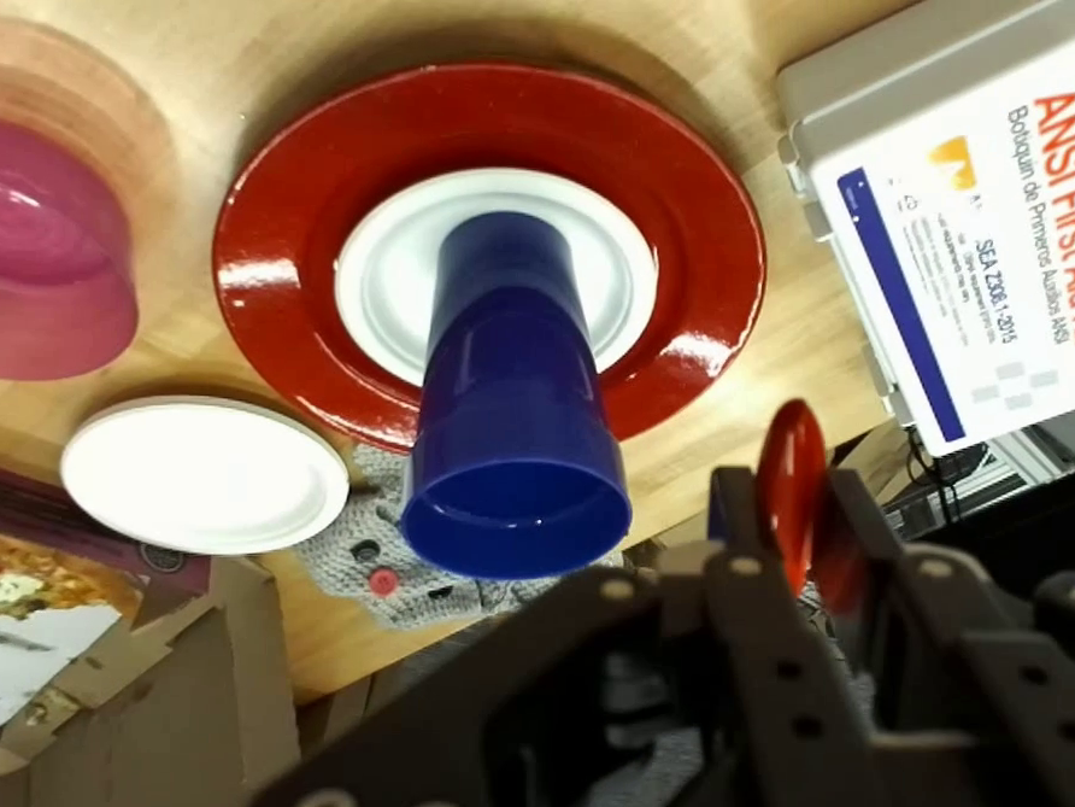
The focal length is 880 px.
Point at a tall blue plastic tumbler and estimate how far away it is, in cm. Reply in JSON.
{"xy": [517, 510], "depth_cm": 38.4}
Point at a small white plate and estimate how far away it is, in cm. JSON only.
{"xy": [195, 472], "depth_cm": 52.0}
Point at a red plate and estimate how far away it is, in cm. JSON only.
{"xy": [432, 122], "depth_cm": 34.7}
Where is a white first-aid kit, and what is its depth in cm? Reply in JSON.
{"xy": [1063, 155], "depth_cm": 32.9}
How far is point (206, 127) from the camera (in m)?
0.355
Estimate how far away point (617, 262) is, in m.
0.422
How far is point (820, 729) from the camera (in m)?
0.088
